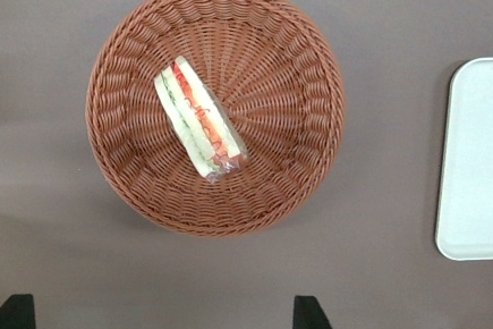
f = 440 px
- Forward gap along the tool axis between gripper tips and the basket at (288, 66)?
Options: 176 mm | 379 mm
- 379 mm
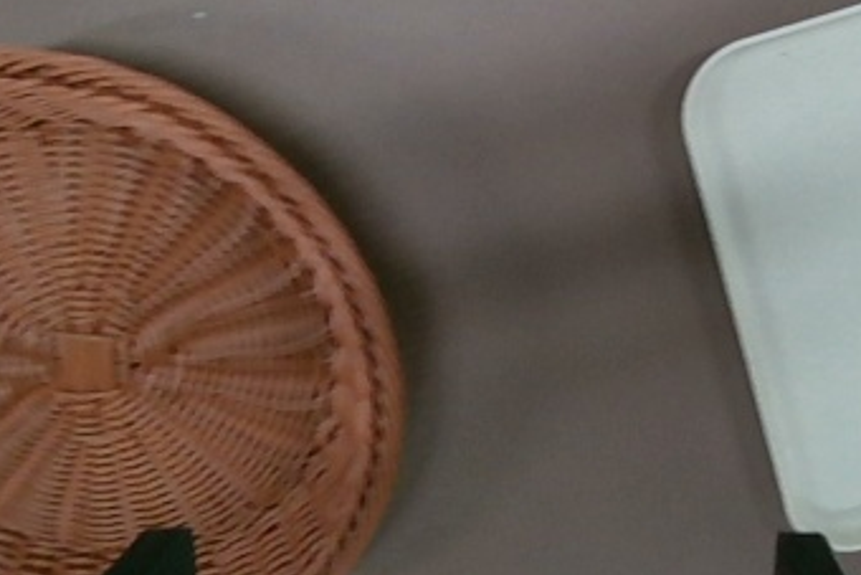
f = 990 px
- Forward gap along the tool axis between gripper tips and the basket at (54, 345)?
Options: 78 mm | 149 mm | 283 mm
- 283 mm
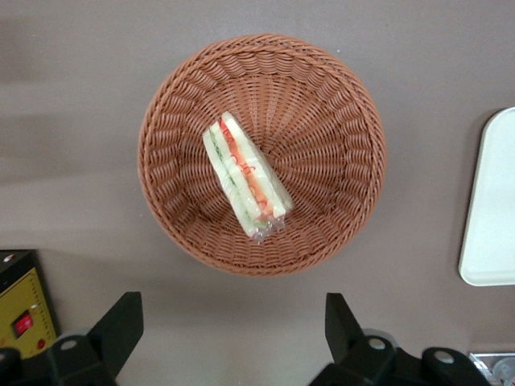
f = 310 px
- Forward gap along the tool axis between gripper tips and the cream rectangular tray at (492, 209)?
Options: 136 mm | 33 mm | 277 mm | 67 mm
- 277 mm
